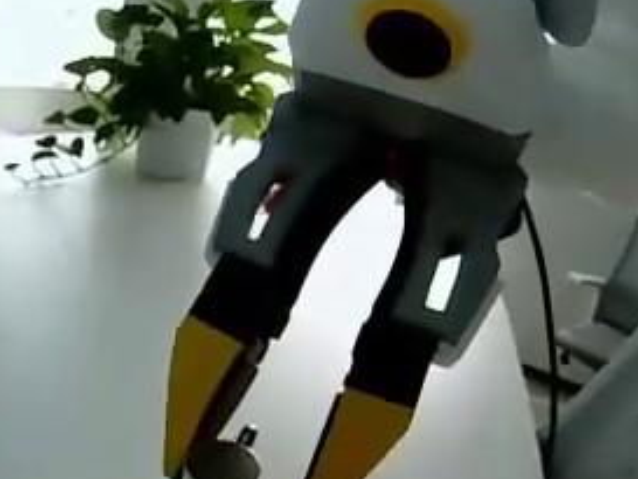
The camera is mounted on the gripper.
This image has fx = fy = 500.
Who's farther from the camera here, the spot at pixel x=10, y=309 or the spot at pixel x=426, y=106?
A. the spot at pixel x=426, y=106
B. the spot at pixel x=10, y=309
-> B
Who's farther from the camera here, the spot at pixel x=199, y=122 or the spot at pixel x=347, y=117?
A. the spot at pixel x=199, y=122
B. the spot at pixel x=347, y=117
-> A
Who's farther from the camera here, the spot at pixel x=489, y=164 or the spot at pixel x=15, y=391?
A. the spot at pixel x=489, y=164
B. the spot at pixel x=15, y=391
-> B
Now find how far the spot at pixel x=403, y=241 is from the spot at pixel x=15, y=391.
A. 4.1 inches
B. 15.0 inches
C. 7.8 inches
-> C
